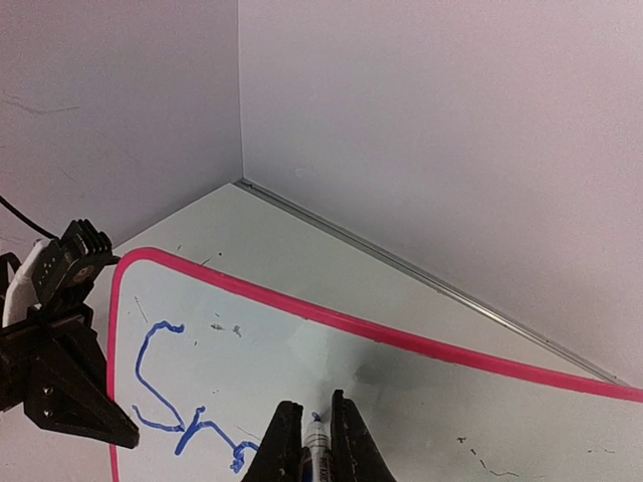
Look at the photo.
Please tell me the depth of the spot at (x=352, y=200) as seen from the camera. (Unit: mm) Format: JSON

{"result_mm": 597}

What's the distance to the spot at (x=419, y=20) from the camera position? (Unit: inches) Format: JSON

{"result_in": 14.3}

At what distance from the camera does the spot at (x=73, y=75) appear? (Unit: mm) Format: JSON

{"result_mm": 370}

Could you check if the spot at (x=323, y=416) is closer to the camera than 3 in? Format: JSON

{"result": false}

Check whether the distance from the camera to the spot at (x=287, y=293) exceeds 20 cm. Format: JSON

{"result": true}

